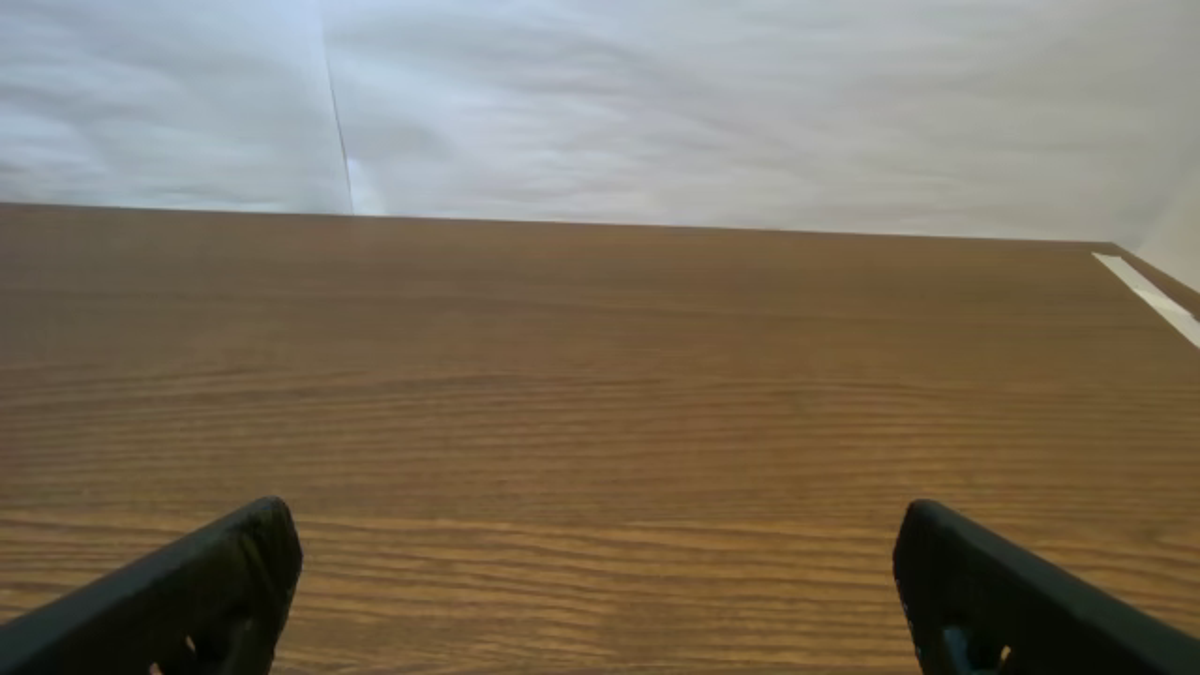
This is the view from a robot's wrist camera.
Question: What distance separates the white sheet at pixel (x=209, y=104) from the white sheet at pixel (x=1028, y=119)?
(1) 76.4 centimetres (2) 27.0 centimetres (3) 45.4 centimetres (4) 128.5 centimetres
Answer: 1

